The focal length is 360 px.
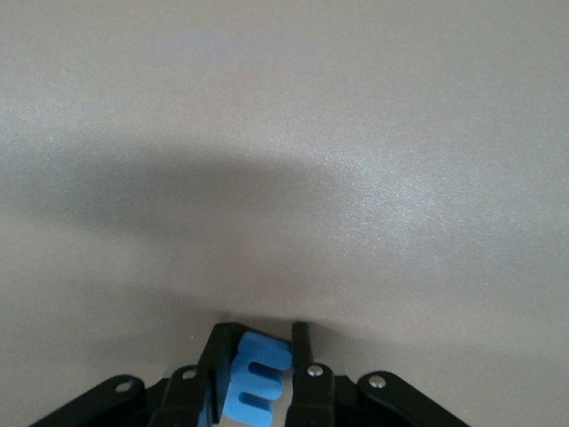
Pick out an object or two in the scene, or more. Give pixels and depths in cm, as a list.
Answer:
- blue letter [256,382]: 14.3 cm

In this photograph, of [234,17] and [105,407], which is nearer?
[105,407]

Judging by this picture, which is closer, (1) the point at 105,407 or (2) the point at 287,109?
(1) the point at 105,407

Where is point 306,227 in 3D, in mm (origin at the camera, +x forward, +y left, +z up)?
(154, -9, -6)

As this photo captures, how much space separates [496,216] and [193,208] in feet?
0.426

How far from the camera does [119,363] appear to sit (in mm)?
158

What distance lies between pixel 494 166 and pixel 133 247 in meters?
0.158

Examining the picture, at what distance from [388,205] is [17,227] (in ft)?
0.522

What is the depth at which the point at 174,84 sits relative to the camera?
0.150 metres

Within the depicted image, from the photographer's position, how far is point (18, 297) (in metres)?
0.155

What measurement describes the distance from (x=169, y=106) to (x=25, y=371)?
0.132 metres

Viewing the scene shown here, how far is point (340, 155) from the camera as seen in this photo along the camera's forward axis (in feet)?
0.500

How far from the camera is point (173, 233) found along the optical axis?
15.4cm

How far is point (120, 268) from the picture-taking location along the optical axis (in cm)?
15.5

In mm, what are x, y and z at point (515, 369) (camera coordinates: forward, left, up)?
(158, -102, -69)

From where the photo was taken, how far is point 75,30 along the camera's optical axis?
0.148m

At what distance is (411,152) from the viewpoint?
152 millimetres
